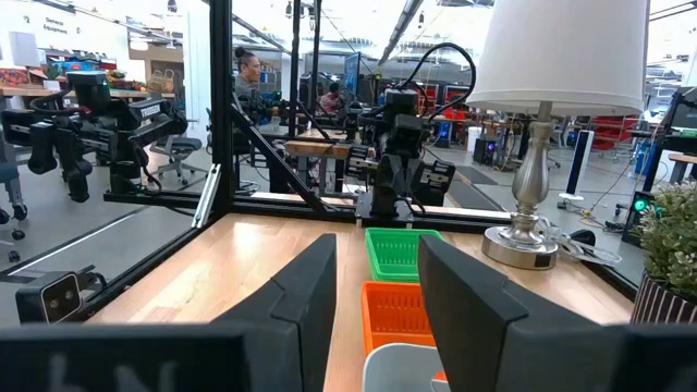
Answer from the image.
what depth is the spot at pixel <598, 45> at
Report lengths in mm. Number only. 491
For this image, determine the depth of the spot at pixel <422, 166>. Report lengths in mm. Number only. 584
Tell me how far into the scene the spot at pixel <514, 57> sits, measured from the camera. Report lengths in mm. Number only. 536
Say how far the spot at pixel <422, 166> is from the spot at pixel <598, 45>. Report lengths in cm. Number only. 29.7
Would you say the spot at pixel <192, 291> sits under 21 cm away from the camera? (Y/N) N.
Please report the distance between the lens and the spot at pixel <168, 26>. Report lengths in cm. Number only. 442.2
